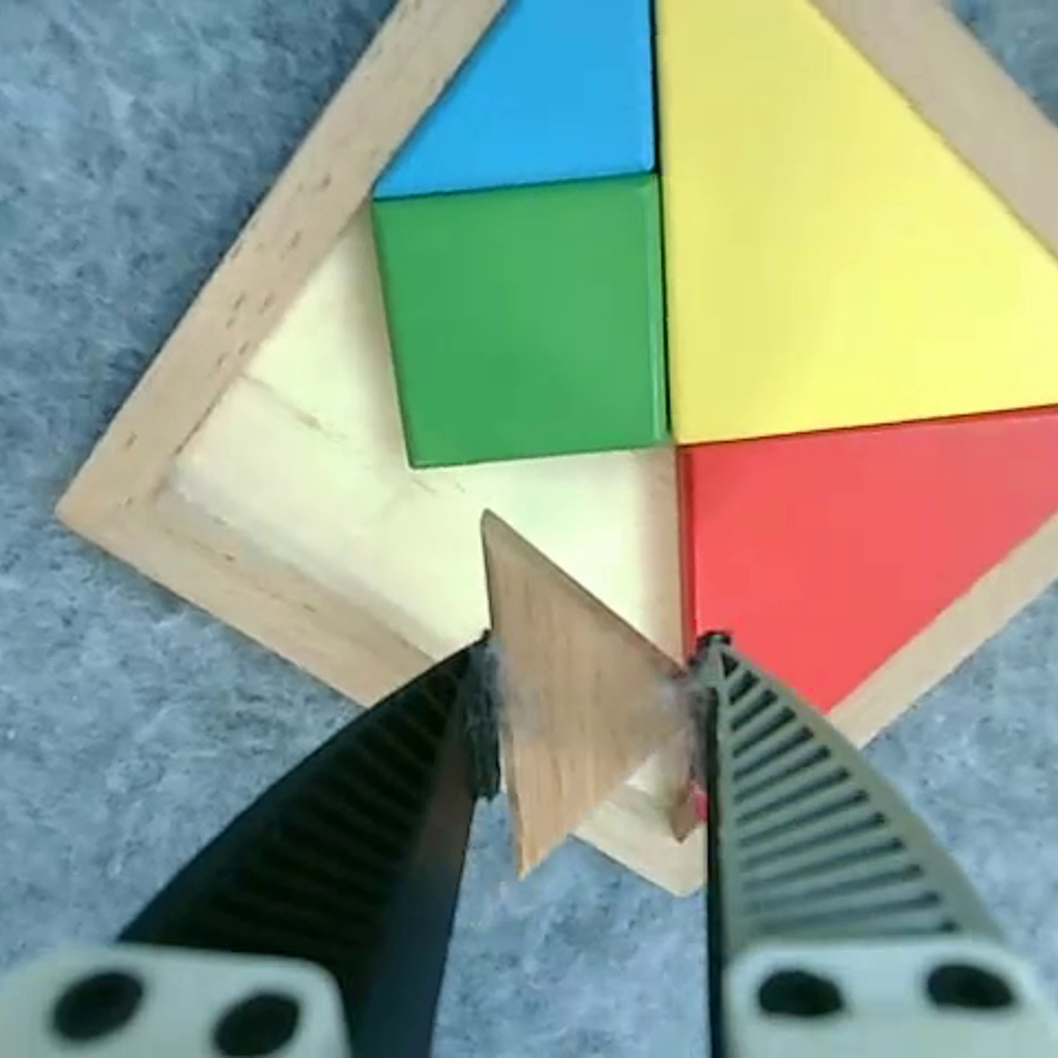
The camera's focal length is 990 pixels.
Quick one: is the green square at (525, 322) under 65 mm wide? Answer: yep
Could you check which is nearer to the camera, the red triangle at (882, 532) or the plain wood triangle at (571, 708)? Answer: The nearer one is the plain wood triangle.
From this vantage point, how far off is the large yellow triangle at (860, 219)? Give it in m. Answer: I'd estimate 0.125 m.
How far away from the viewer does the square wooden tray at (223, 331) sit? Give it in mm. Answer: Depth: 128 mm.
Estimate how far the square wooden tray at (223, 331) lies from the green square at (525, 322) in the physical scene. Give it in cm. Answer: Approximately 3.9 cm.
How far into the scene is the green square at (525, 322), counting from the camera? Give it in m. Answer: Close to 0.128 m.
